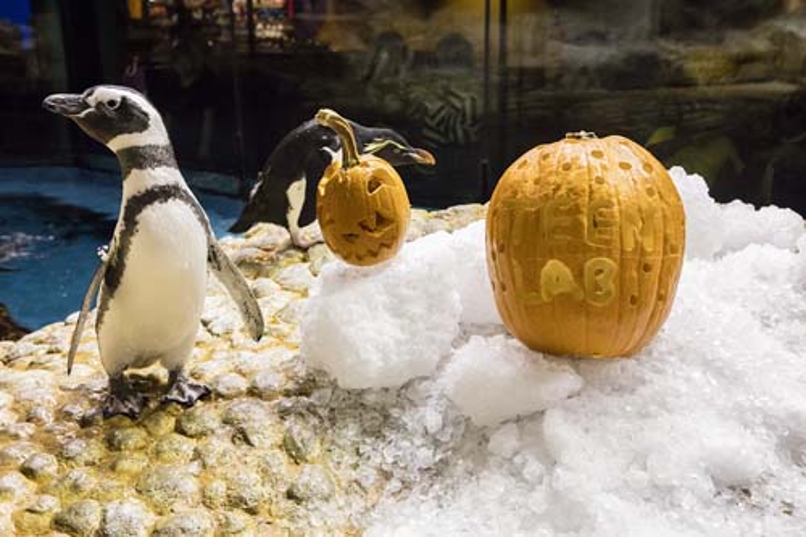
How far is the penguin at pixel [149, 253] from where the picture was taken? 198 centimeters
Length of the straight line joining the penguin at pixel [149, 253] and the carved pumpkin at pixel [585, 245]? 73 centimeters
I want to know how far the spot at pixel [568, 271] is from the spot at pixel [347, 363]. 41 centimeters
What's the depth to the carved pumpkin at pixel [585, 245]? 188 centimeters
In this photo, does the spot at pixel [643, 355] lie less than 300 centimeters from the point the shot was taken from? yes
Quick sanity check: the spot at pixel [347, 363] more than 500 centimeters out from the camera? no
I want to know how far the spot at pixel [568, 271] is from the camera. 189 centimeters
